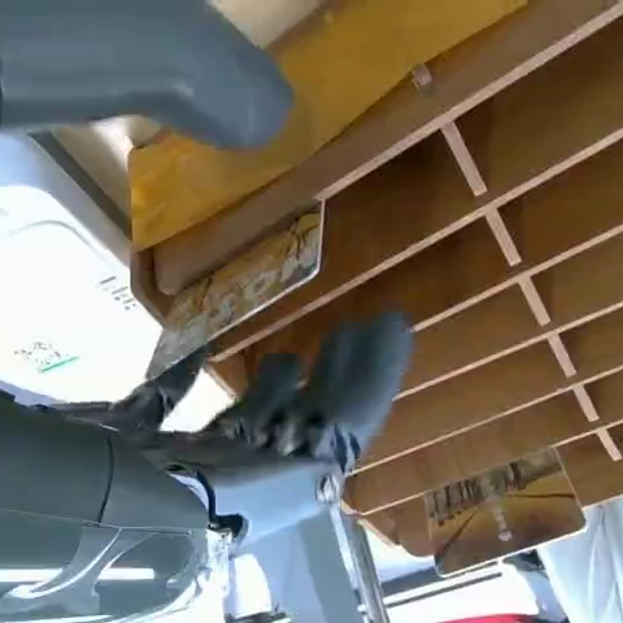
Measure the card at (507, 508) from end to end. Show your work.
Actual span ≈ 5.1 cm
Edges: (432, 535), (571, 487)
Apparent span = √((571 - 432)² + (535 - 487)²) = 147 px
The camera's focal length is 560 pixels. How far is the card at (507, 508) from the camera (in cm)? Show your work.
Depth = focal length × actual span / apparent span = 560 × 5.1 / 147 = 19.4 cm
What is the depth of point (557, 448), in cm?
20.0
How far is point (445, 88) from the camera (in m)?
0.134
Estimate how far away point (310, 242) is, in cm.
13.0
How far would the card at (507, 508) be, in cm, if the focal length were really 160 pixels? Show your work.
Depth = focal length × actual span / apparent span = 160 × 5.1 / 147 = 5.6 cm
